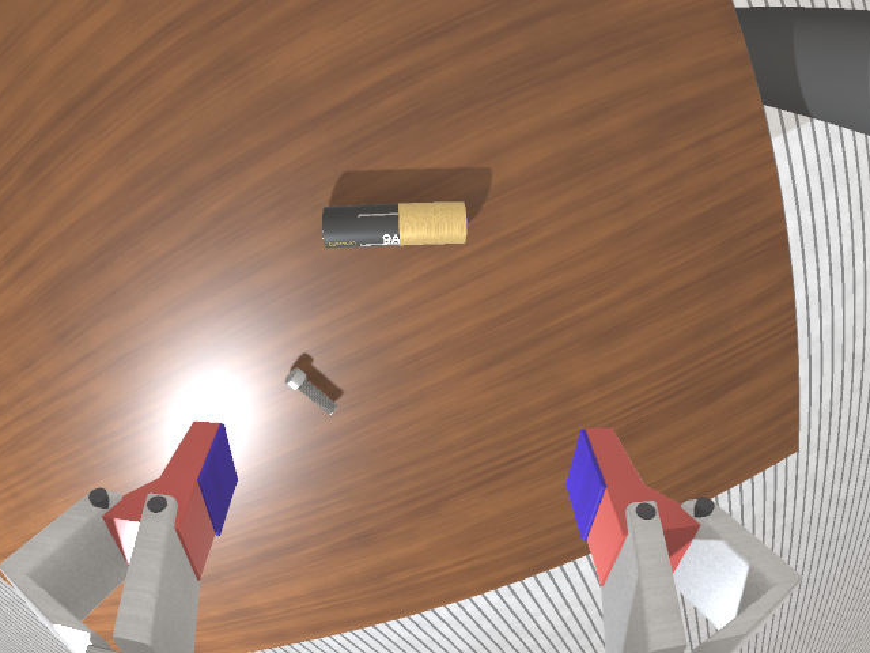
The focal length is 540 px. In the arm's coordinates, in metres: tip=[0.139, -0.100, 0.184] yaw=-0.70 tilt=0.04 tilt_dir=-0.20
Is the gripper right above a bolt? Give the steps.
Bolt: pixel (309, 391)
Where the gripper would land: (393, 239)
Offset right in the image ≈ -0.050 m
Offset up in the image ≈ -0.090 m
Image right, in the arm's axes = (cos(yaw), sin(yaw)) = (cos(-0.70), sin(-0.70)) = (0.765, -0.644)
Image up, in the arm's axes = (-sin(yaw), cos(yaw)) = (0.644, 0.765)
Move = offset right * image right + offset up * image up = -0.050 * (0.765, -0.644) + (-0.090) * (0.644, 0.765) = (-0.096, -0.037) m
New position = tip + move = (0.139, -0.100) + (-0.096, -0.037) = (0.043, -0.137) m
Distance to move = sqrt((-0.096)^2 + (-0.037)^2) = 0.103 m
Lined up (within 0.02 m)? 0.103 >= 0.02, so no
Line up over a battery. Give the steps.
Battery: pixel (394, 225)
Where the gripper would land: (393, 239)
Offset right in the image ≈ 0.001 m
Offset up in the image ≈ 0.015 m
Image right, in the arm's axes = (cos(yaw), sin(yaw)) = (cos(-0.70), sin(-0.70)) = (0.765, -0.644)
Image up, in the arm's axes = (-sin(yaw), cos(yaw)) = (0.644, 0.765)
Move = offset right * image right + offset up * image up = 0.001 * (0.765, -0.644) + 0.015 * (0.644, 0.765) = (0.010, 0.011) m
New position = tip + move = (0.139, -0.100) + (0.010, 0.011) = (0.149, -0.089) m
Distance to move = sqrt(0.010^2 + 0.011^2) = 0.015 m
Lined up already (within 0.02 m)? 0.015 < 0.02, so yes
